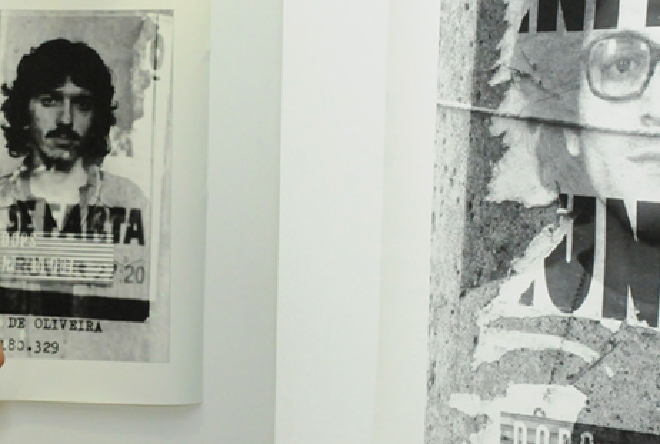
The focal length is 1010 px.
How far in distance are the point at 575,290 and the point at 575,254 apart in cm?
3

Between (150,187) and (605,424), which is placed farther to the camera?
(150,187)

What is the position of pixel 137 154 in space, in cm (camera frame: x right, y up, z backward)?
(-51, 18, -263)

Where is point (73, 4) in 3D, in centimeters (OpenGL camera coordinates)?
(-67, 57, -259)

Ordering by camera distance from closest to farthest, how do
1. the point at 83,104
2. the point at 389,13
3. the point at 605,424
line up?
the point at 605,424 < the point at 389,13 < the point at 83,104

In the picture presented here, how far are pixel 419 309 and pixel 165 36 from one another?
65.2 inches

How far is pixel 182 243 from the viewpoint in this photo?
2.67 m

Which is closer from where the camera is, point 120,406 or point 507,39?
point 507,39

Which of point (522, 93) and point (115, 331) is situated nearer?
point (522, 93)

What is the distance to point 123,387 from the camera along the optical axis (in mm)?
2671

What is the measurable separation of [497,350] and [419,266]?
0.14 meters

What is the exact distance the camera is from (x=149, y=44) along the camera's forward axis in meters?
2.61

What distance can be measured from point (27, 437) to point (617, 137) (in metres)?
2.18

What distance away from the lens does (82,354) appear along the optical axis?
2653mm

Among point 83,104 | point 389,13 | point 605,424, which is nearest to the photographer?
point 605,424

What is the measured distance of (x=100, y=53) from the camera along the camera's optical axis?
102 inches

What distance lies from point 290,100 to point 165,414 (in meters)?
1.60

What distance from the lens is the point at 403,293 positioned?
1.18 m

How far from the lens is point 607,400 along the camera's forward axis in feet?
3.22

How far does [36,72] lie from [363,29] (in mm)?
1570

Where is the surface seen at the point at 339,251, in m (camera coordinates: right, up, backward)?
(0.01, -0.04, -1.30)

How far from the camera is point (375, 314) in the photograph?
126 cm

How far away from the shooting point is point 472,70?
3.51ft
